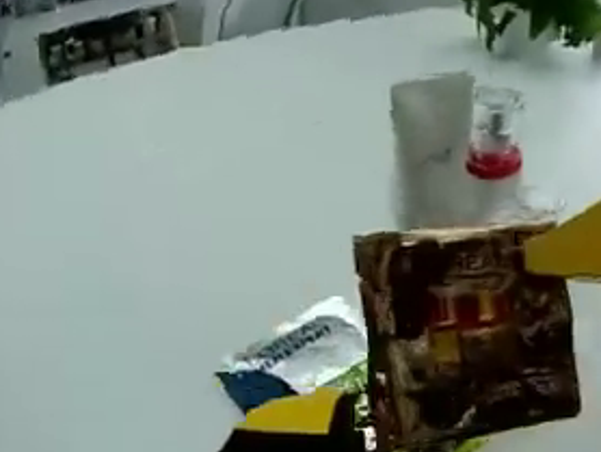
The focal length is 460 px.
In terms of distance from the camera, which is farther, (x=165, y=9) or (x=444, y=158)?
(x=165, y=9)

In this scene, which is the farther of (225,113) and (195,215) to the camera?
(225,113)

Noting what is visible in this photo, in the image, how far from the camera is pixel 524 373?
115mm

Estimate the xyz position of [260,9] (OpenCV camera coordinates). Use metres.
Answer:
(-0.161, -0.646, 1.306)

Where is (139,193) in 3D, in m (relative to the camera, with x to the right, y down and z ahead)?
(-0.197, -0.033, 0.525)

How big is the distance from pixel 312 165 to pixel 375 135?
118 mm

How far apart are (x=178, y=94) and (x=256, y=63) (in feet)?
0.694

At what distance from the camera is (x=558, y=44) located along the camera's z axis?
1074 mm

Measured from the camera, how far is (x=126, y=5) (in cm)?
238.8

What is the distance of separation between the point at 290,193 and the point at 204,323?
0.195m

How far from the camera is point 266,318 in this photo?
0.352 metres

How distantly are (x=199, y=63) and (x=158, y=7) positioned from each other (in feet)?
5.323

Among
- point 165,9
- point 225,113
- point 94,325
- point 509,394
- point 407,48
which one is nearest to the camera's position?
point 509,394

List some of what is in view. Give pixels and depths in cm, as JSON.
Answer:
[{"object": "white table", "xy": [87, 245], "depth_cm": 44.8}, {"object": "gold foil sachet", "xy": [463, 329], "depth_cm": 12.1}]

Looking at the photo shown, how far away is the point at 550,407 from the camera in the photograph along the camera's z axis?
111 mm

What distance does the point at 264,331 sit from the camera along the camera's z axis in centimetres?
34.1

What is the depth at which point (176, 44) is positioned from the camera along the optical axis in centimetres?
262.4

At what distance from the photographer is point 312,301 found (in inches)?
14.33
